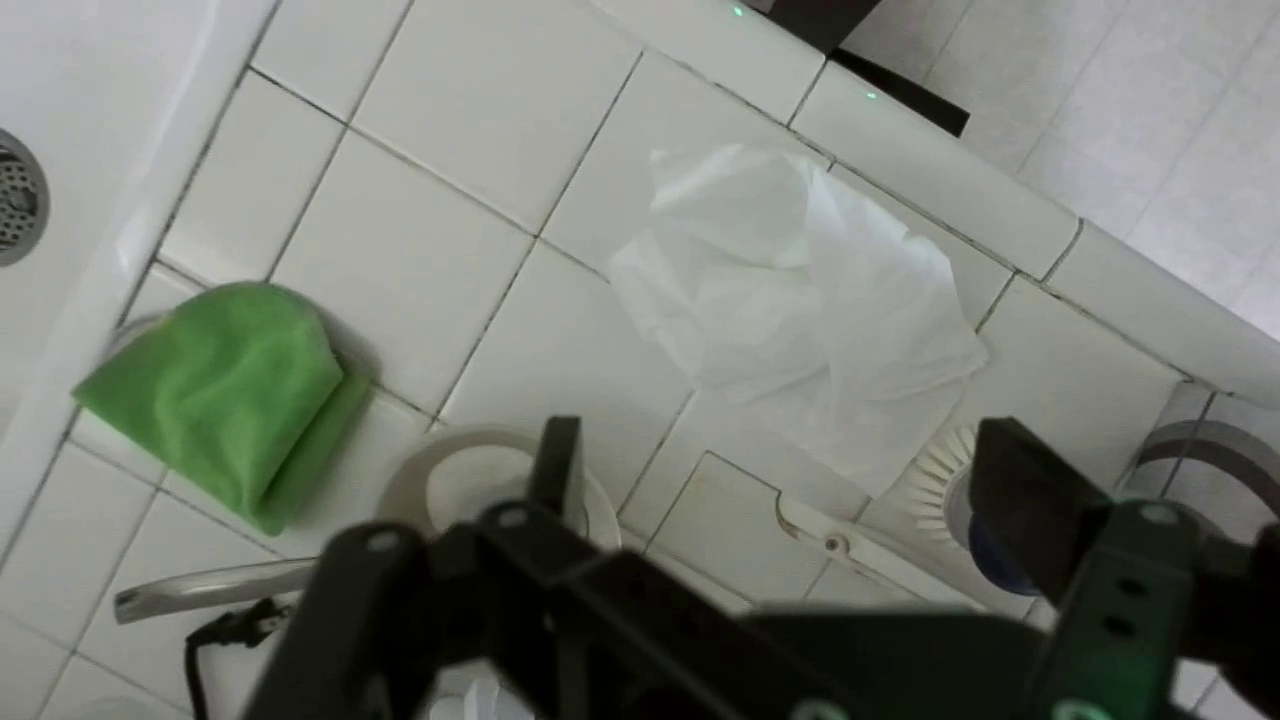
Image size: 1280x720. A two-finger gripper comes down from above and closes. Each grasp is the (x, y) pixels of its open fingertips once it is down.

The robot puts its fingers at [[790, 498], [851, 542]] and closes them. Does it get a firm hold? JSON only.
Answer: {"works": false, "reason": "too_narrow"}

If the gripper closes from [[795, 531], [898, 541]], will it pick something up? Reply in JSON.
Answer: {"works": false, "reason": "too_narrow"}

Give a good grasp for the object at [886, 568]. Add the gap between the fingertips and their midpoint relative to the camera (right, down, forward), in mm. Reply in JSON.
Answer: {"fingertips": [[827, 566], [866, 505]], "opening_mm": 39, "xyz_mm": [110, 95, 396]}

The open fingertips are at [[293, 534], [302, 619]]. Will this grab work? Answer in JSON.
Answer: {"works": false, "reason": "misses"}

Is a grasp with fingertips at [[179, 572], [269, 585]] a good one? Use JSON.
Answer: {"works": false, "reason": "finger_hits_object"}

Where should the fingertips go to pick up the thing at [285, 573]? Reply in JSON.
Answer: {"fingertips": [[123, 527], [263, 637]]}

